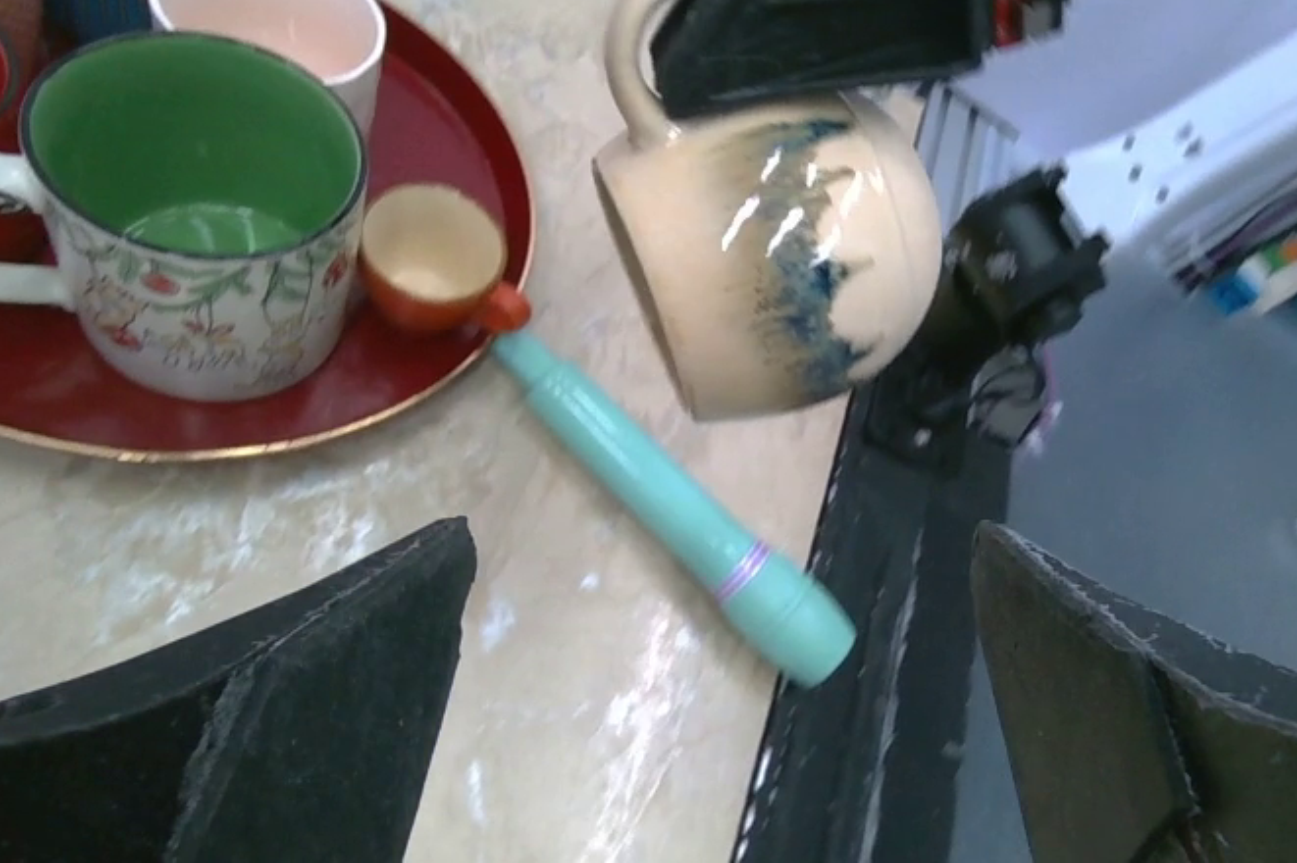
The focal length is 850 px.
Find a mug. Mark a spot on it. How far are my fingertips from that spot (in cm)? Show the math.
Where the fingertips would meet: pixel (720, 538), depth ≈ 14.8 cm
Mug: pixel (189, 171), depth ≈ 35.1 cm
Ahead = object depth − fingertip depth = 35.1 − 14.8 = 20.3 cm
Right of the fingertips ≈ -23.5 cm
Down from the fingertips ≈ -12.0 cm
Distance = √(ahead² + right² + down²) = √(20.3² + (-23.5)² + (-12.0)²) = 33.3 cm
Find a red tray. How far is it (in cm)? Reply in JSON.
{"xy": [16, 381], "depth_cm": 32.5}
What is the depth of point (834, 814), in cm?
40.5
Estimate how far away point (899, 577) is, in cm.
48.7
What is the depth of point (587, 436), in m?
0.41
